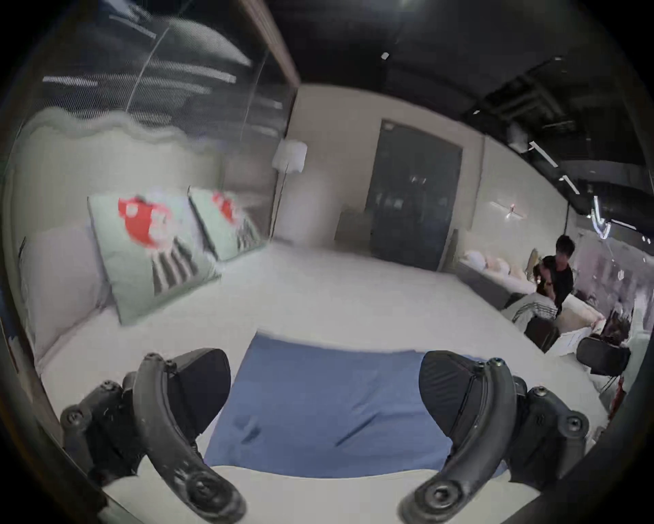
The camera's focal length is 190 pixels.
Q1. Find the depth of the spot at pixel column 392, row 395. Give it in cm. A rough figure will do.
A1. 32 cm

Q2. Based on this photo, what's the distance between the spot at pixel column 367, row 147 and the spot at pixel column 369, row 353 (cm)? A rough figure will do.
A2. 286 cm

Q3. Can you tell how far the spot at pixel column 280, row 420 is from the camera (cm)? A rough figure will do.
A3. 24 cm

